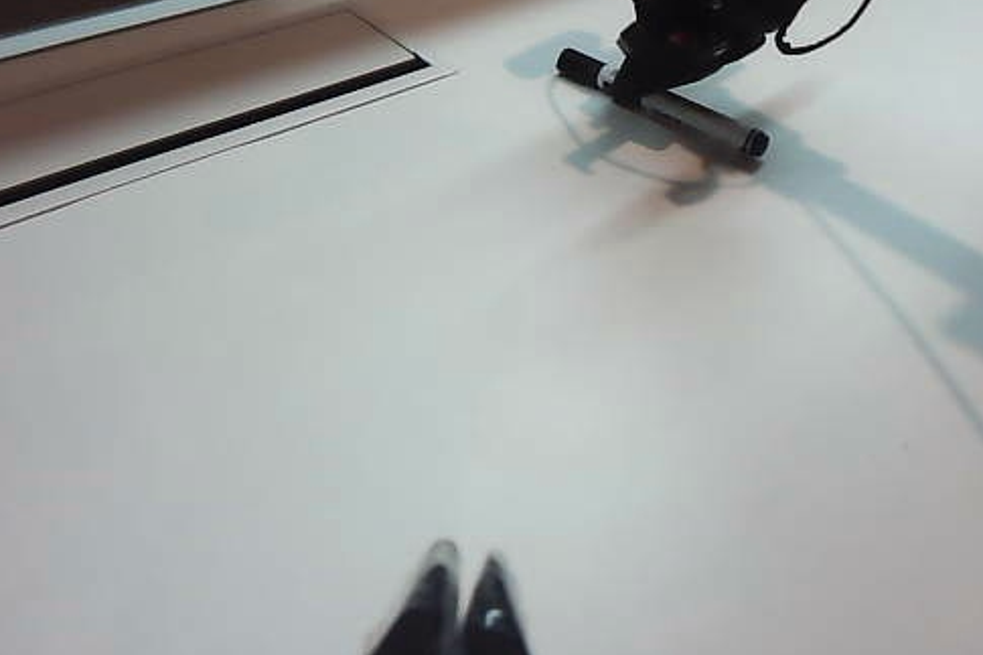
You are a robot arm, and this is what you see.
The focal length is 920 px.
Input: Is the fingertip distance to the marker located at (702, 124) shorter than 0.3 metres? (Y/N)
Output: N
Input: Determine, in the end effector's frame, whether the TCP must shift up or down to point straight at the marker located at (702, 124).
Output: down
